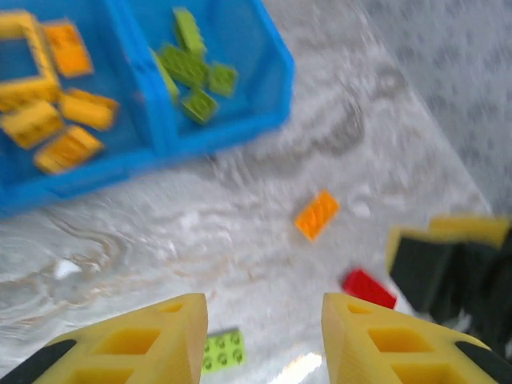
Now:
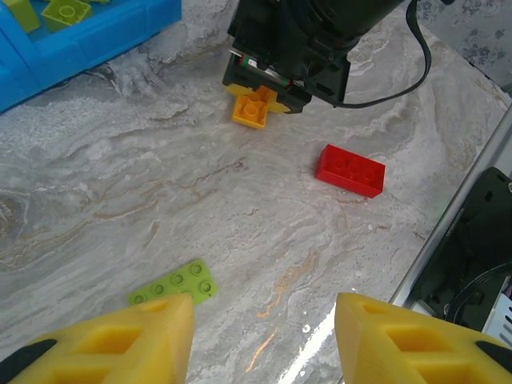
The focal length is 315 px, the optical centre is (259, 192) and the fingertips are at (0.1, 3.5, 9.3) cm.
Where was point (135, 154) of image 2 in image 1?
[214, 230]
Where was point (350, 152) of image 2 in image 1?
[374, 281]
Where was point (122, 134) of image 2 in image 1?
[209, 210]
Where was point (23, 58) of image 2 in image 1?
[167, 146]
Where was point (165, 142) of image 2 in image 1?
[239, 226]
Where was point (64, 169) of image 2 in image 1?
[162, 228]
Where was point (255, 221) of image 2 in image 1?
[286, 310]
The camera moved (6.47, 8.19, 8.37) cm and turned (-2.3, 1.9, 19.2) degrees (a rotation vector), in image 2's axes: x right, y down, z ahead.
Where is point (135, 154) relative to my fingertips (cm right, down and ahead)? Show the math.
Match in image 1: (214, 230)
Lens distortion: small
With the camera's turn undone = (214, 230) rotated by (2.3, -1.9, -19.2) degrees = (217, 232)
Parallax in x = 217 - 135 = 82 px
Pixels from centre = 217 - 259 = -42 px
Depth = (focal length * move right - pixels from centre * move ahead) / parallax = (315 * 6.47 - (-42) * 8.37) / 82 = (2038.05 - (-351.54)) / 82 = 2389.59 / 82 = 29.1 cm
Right of the camera = (x - centre x) * depth / focal length = (135 - 259) * 29.1 / 315 = -11.5 cm
Down from the camera = (y - centre y) * depth / focal length = (154 - 192) * 29.1 / 315 = -3.5 cm
From the fingertips = (right, down, depth) - fingertips = (-11.5, -3.5, 29.1) - (0.1, 3.5, 9.3) = (-11.6, -7.0, 19.8) cm
Between the fingers? no
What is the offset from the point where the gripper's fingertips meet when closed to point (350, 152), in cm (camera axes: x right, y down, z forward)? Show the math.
Match in image 1: (374, 281)
Lens distortion: small
With the camera's turn undone = (374, 281) rotated by (2.3, -1.9, -19.2) degrees = (382, 227)
Parallax in y = 227 - 152 = 75 px
Pixels from centre = 227 - 192 = 35 px
Depth = (focal length * move down - pixels from centre * move ahead) / parallax = (315 * 8.19 - 35 * 8.37) / 75 = (2579.85 - 292.95) / 75 = 2286.9 / 75 = 30.5 cm
Right of the camera = (x - centre x) * depth / focal length = (350 - 259) * 30.5 / 315 = 8.8 cm
Down from the camera = (y - centre y) * depth / focal length = (152 - 192) * 30.5 / 315 = -3.9 cm
From the fingertips = (right, down, depth) - fingertips = (8.8, -3.9, 30.5) - (0.1, 3.5, 9.3) = (8.7, -7.4, 21.2) cm
Between the fingers? no
